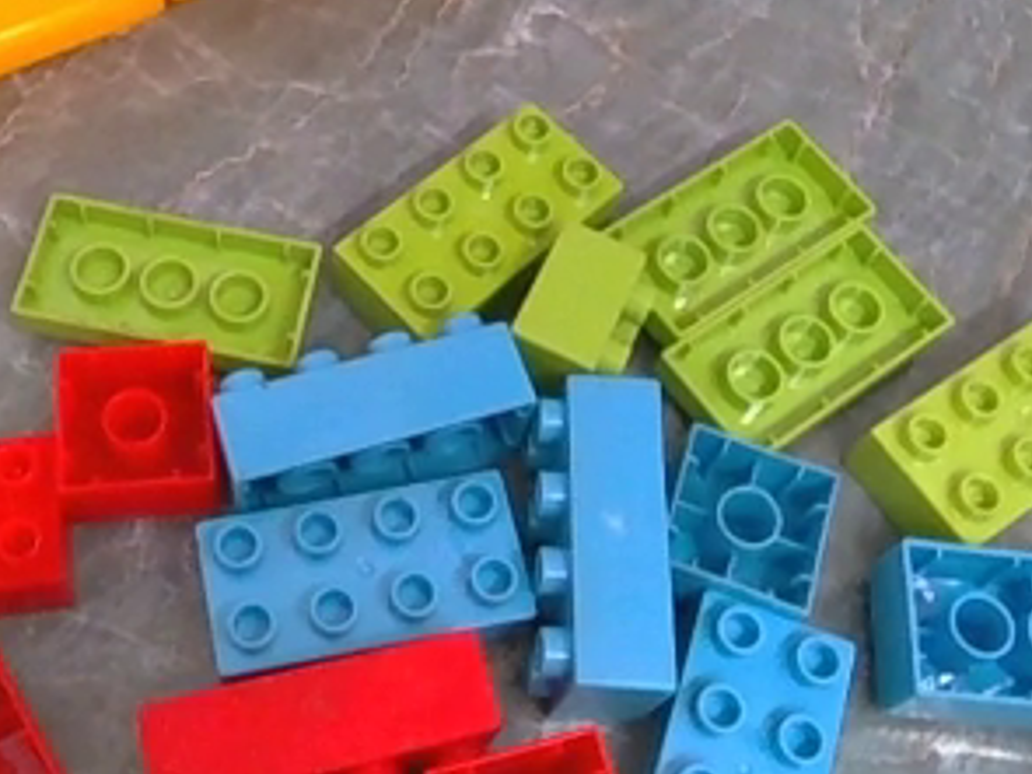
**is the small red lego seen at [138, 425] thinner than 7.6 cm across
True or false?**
true

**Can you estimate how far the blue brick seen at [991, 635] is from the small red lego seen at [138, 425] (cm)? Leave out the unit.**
17.9

